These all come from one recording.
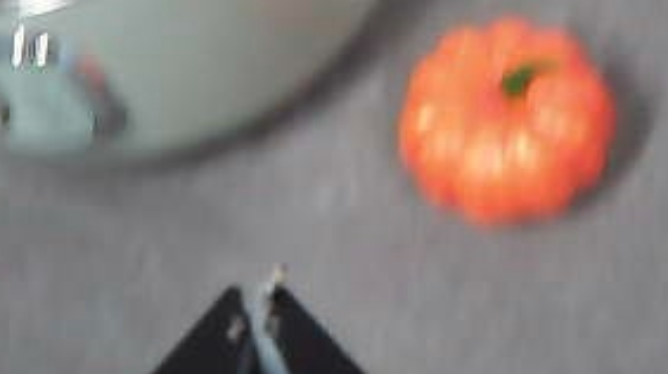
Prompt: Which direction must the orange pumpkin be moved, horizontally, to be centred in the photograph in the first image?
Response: Left

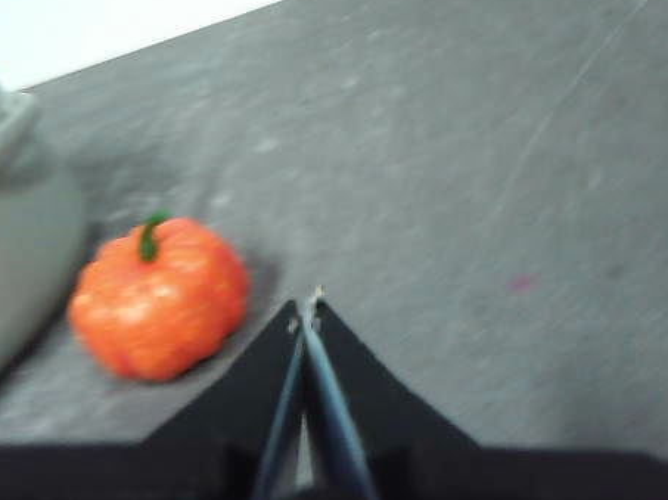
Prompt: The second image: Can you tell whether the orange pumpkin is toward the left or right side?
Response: Left

